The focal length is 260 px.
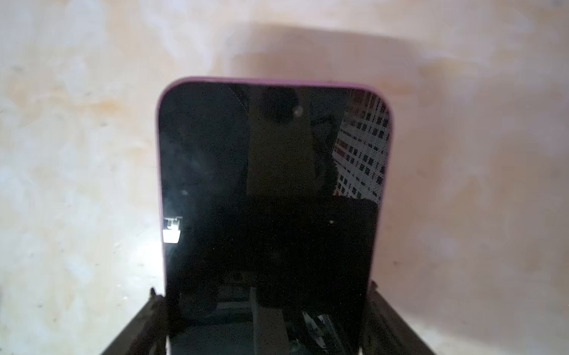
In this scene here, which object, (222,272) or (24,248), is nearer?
(222,272)

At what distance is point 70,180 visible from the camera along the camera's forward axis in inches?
4.94

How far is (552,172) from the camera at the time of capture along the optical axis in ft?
0.32

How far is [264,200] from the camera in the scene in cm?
7.8

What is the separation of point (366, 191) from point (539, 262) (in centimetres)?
7.5

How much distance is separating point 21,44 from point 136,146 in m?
0.08

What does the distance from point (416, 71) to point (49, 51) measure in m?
0.17

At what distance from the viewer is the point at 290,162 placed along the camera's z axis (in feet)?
0.25

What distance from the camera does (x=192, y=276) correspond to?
0.08 m

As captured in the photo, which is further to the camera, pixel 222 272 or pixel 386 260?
pixel 386 260

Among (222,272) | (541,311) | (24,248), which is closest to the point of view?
(222,272)

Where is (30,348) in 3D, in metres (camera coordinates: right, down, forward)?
(-0.155, 0.098, 0.146)

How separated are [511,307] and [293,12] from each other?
13.5cm

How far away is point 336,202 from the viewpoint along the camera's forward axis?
8.0cm

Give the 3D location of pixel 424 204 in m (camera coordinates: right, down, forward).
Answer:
(0.054, 0.010, 0.104)

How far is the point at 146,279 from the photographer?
0.416 ft

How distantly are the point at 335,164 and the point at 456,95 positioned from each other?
0.185 ft

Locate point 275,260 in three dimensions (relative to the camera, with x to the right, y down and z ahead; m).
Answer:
(-0.003, 0.025, 0.082)

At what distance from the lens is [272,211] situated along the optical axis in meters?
0.08

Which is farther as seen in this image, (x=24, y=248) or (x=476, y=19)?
(x=24, y=248)

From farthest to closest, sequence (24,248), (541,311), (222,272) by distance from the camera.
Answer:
(24,248) > (541,311) > (222,272)

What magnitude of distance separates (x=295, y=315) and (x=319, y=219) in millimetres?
32

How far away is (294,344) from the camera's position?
3.51 inches
